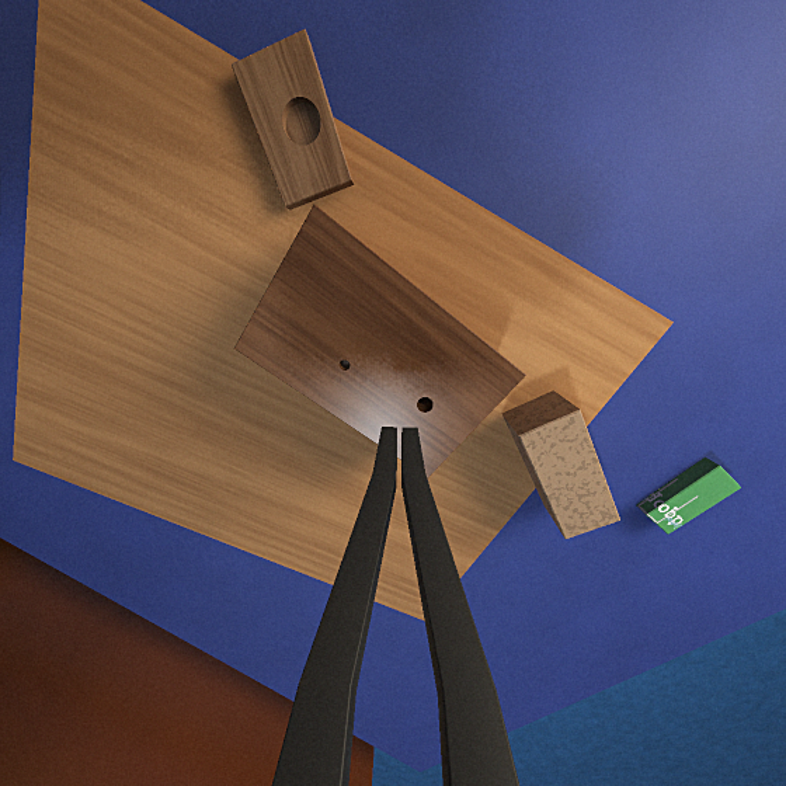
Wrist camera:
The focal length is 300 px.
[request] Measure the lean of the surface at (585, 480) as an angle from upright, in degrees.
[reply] 90°
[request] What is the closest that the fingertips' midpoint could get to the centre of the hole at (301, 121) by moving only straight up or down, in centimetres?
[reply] 15 centimeters
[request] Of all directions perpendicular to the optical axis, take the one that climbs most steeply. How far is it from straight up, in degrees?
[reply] 70°
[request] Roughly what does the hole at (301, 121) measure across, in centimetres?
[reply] 2 centimeters
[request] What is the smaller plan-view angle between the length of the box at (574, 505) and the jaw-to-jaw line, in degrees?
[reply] 61°
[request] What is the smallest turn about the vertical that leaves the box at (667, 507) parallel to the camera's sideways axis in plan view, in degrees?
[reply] 50°
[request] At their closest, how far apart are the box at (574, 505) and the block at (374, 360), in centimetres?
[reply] 3 centimeters
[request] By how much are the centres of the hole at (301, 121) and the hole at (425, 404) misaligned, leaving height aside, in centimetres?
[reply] 16 centimeters
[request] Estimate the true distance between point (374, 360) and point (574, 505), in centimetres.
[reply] 17 centimeters
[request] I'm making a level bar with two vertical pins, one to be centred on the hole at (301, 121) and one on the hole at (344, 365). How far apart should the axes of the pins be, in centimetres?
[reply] 13 centimeters
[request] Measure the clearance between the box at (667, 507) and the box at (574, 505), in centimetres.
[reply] 4 centimeters
